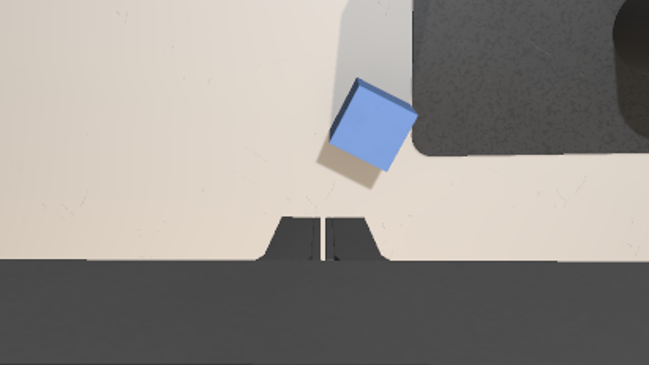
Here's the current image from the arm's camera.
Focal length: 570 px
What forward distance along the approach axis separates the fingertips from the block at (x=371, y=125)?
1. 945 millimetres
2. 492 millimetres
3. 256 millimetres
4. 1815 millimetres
3.
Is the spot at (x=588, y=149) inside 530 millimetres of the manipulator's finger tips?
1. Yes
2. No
1.
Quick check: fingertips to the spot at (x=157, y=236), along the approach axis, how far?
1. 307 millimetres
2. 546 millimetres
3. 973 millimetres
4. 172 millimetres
1.
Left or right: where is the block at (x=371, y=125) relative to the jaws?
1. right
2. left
1.
